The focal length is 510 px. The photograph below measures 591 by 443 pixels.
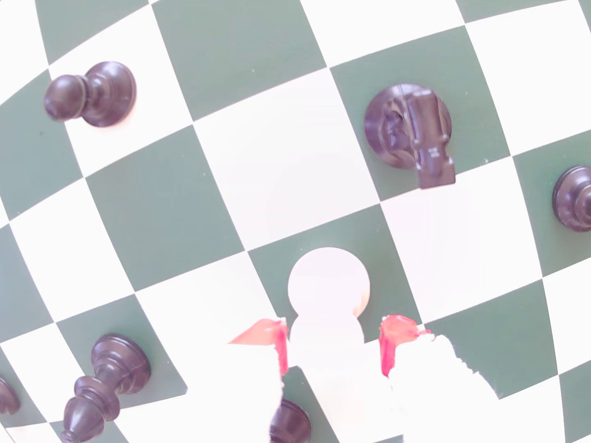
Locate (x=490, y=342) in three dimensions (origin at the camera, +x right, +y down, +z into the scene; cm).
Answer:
(5.5, 3.5, 13.2)

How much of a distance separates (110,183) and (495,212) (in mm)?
102

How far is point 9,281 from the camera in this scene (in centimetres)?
14.1

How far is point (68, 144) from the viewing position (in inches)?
5.03

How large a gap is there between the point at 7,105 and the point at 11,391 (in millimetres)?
106

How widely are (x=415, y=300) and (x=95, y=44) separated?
113 millimetres

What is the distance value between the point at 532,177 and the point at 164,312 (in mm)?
107

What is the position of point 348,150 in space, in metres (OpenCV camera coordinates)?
(0.013, -0.017, 0.122)

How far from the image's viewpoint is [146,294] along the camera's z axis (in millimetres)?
137

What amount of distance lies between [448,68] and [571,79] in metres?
0.035

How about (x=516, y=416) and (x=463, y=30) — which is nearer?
(x=463, y=30)

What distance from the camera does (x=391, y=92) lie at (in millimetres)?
112

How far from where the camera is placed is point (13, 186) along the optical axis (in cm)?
13.3

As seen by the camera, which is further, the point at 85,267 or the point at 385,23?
the point at 85,267

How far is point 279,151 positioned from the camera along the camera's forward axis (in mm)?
124

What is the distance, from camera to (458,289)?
128mm

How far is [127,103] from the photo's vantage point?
12.0 cm

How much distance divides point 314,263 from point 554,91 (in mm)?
77

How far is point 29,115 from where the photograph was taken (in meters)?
0.126

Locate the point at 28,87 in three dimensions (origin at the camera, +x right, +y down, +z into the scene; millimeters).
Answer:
(-81, -40, 124)
